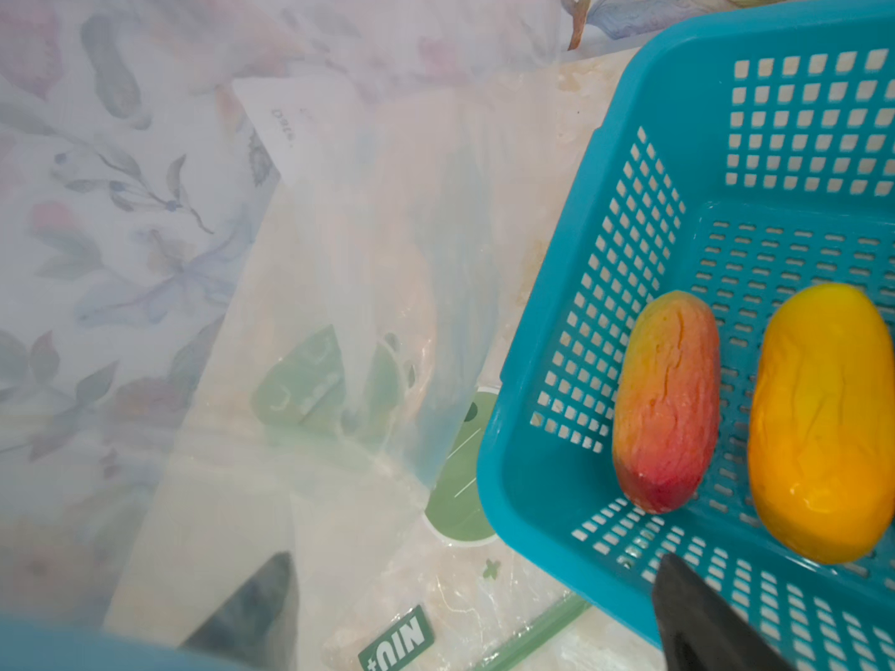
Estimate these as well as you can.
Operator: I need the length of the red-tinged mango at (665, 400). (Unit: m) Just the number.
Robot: 0.111
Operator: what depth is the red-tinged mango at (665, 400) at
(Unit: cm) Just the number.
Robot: 21.5
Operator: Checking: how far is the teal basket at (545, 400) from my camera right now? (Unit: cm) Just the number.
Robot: 21.7
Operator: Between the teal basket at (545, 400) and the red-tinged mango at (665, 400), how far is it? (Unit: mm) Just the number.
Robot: 61
